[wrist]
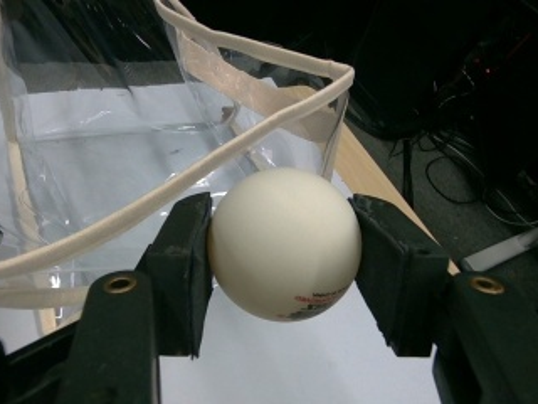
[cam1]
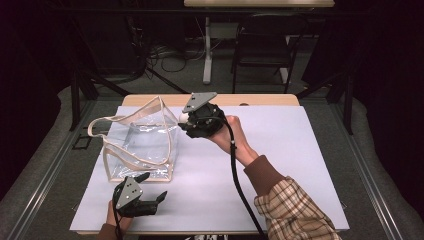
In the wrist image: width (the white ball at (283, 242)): 0.037 meters.
